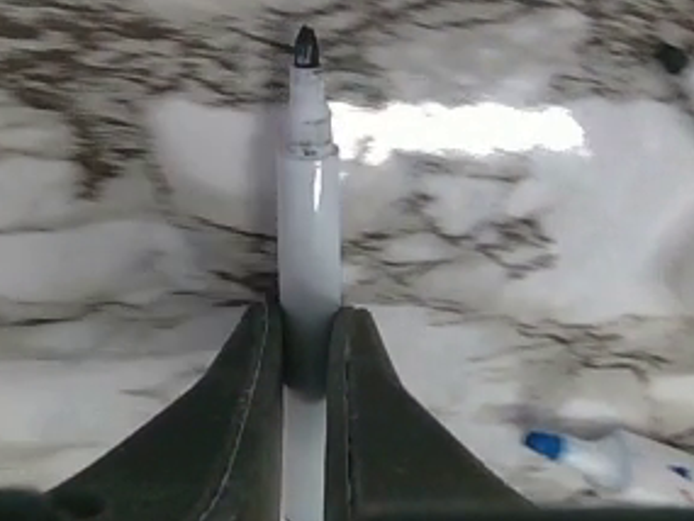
Input: Say the depth of the spot at pixel 590,64. Report lengths in centimeters.
Output: Roughly 14.3 centimeters.
Input: how much behind the spot at pixel 247,388 is the spot at pixel 566,8
Report lengths in centimeters.
Output: Roughly 3.1 centimeters.
Input: Quick check: how far is the spot at pixel 590,64 from the spot at pixel 566,8 (centimeters)?
Output: Roughly 1.0 centimeters.
Input: Is the spot at pixel 54,81 more distant from the camera than 7 centimeters? Return a boolean.
Output: True
Input: The spot at pixel 505,91 vs the spot at pixel 422,483, which is nearer the lens?
Output: The spot at pixel 422,483.
Input: I'd like the distance from the camera to the spot at pixel 517,30. Report lengths in centimeters.
Output: Roughly 13.8 centimeters.
